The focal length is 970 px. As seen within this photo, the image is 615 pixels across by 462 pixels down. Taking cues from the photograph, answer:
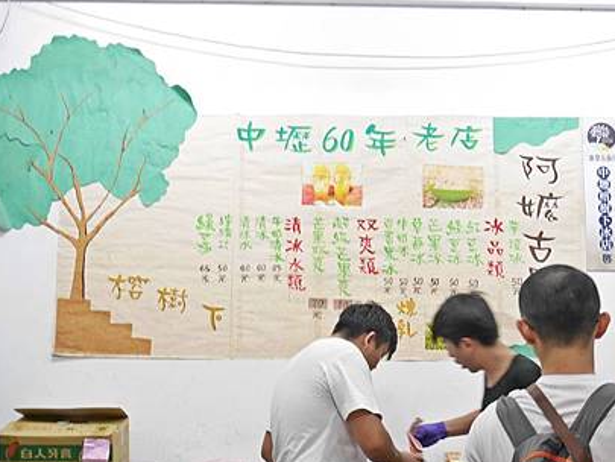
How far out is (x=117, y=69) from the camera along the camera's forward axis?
4351mm

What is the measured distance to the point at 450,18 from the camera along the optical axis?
443 centimetres

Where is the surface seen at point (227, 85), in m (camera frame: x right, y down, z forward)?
(-0.36, -0.65, 4.35)

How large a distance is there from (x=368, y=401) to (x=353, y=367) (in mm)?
135

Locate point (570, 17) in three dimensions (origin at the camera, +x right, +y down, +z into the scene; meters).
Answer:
(1.21, -0.98, 4.44)

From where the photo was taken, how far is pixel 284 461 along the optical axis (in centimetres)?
327

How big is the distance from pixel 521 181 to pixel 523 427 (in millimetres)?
2449

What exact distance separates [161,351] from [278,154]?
3.27 ft

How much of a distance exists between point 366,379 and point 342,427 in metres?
0.18

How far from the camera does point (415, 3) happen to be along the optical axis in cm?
442

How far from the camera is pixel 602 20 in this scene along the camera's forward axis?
4430mm

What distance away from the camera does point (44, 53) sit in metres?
4.35

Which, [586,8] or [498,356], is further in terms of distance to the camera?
[586,8]

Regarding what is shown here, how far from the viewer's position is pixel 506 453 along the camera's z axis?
1.96 metres

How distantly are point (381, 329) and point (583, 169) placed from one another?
1368 mm

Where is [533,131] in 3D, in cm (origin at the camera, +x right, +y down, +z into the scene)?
(101, -44, 430)

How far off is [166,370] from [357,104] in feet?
4.73

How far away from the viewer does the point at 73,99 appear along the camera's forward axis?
14.1 ft

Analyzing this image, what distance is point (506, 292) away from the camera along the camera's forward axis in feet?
13.7
